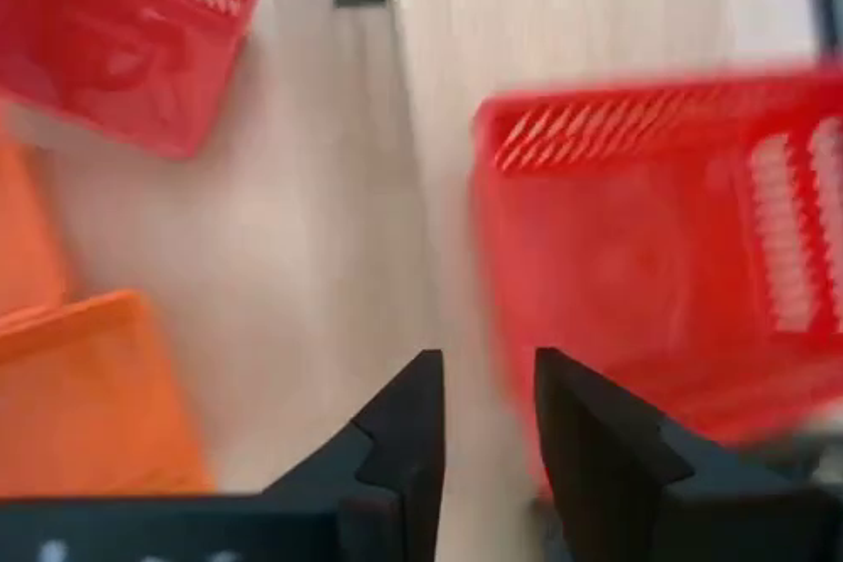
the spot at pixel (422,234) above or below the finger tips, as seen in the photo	above
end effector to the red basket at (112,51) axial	22 cm
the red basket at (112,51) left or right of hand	left
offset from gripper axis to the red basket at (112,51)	left: 18 cm / up: 7 cm
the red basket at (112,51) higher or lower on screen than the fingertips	higher
